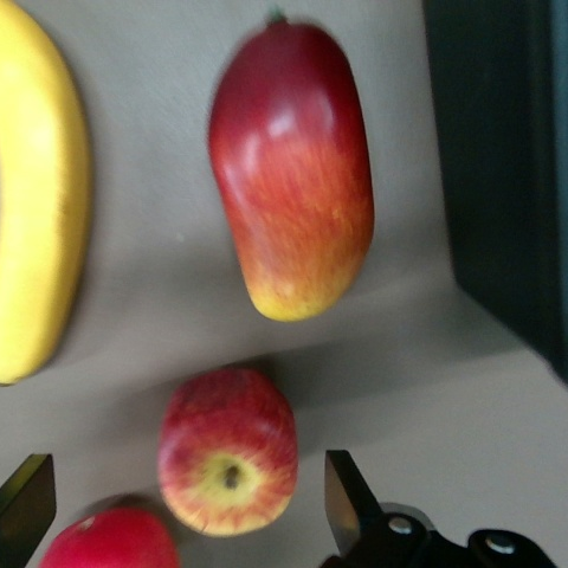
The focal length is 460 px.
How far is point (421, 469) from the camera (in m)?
0.26
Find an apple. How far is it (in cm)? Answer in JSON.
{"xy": [227, 466], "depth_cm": 19.8}
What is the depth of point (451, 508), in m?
0.27
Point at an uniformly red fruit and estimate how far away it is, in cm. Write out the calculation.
Pixel: (113, 542)
Edge pixels: (56, 537), (172, 537)
Span in pixels = 172 - 56 = 116 px
Physical span: about 6.3 cm
Depth = focal length * physical span / span in pixels = 460 * 6.3 / 116 = 25.0 cm
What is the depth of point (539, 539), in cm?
26.8
